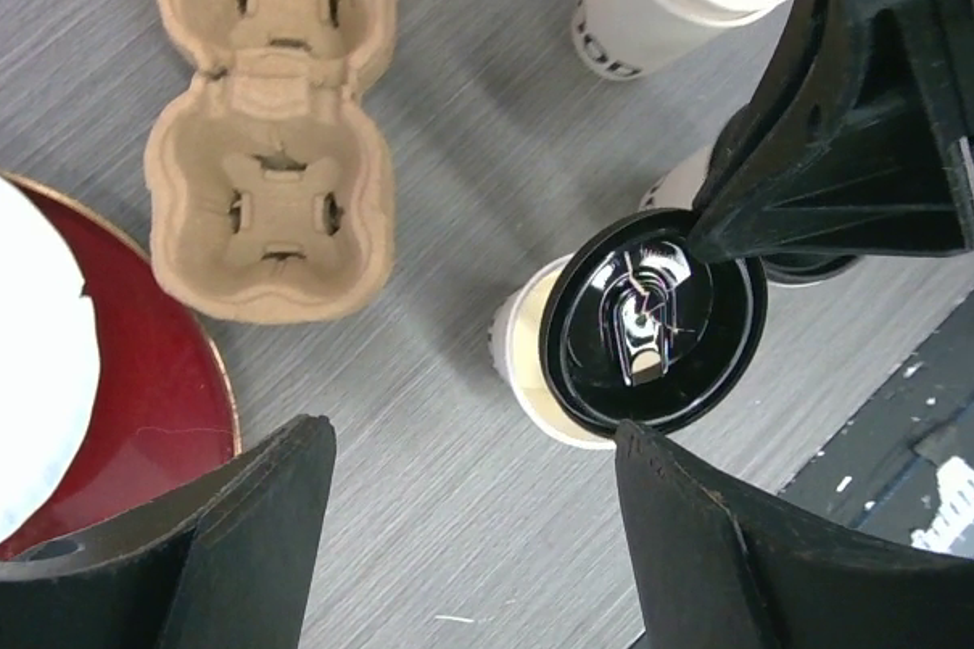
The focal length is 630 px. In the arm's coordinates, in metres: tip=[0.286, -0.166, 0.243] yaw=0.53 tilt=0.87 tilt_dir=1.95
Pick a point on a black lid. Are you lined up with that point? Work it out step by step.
Black lid: at (651, 330)
Going straight down, the gripper lands at: (409, 373)
Error right in the picture ≈ 0.084 m
Error up in the picture ≈ 0.024 m
Picture right, in the arm's axes = (cos(yaw), sin(yaw)) = (cos(0.53), sin(0.53)) = (0.863, 0.506)
Picture up, in the arm's axes = (-sin(yaw), cos(yaw)) = (-0.506, 0.863)
Move = error right · picture right + error up · picture up = 0.084 · (0.863, 0.506) + 0.024 · (-0.506, 0.863) = (0.060, 0.063) m
New position = tip + move = (0.286, -0.166) + (0.060, 0.063) = (0.346, -0.103) m
Length of the move = √(0.060² + 0.063²) = 0.087 m
Lined up (within 0.02 m)? 0.087 ≥ 0.02, so no
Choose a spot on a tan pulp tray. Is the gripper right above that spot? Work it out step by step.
Tan pulp tray: at (268, 163)
Going straight down, the gripper lands at: (409, 373)
Error right in the picture ≈ -0.073 m
Error up in the picture ≈ 0.110 m
Picture right, in the arm's axes = (cos(yaw), sin(yaw)) = (cos(0.53), sin(0.53)) = (0.863, 0.506)
Picture up, in the arm's axes = (-sin(yaw), cos(yaw)) = (-0.506, 0.863)
Move = error right · picture right + error up · picture up = -0.073 · (0.863, 0.506) + 0.110 · (-0.506, 0.863) = (-0.119, 0.058) m
New position = tip + move = (0.286, -0.166) + (-0.119, 0.058) = (0.167, -0.108) m
Length of the move = √((-0.119)² + 0.058²) = 0.132 m
Lined up (within 0.02 m)? 0.132 ≥ 0.02, so no
